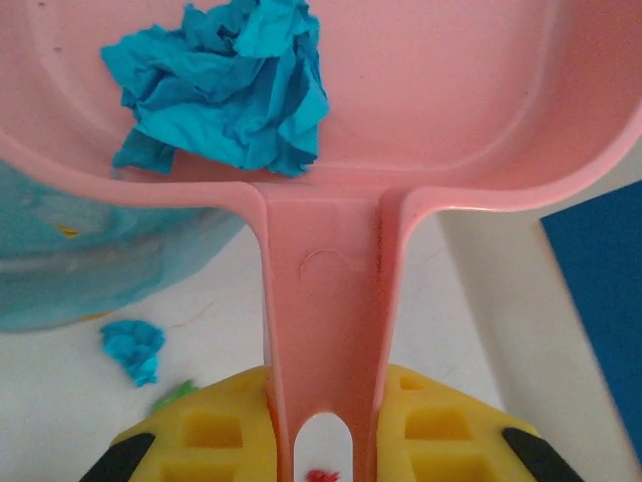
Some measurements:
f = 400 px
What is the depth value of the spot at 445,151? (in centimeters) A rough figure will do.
10 centimeters from the camera.
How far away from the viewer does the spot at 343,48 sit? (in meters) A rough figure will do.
Its depth is about 0.10 meters.
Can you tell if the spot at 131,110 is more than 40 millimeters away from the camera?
yes
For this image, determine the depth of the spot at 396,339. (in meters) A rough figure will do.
That's 0.54 meters.
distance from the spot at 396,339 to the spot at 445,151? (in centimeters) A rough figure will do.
Roughly 47 centimeters.
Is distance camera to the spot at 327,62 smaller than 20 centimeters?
yes
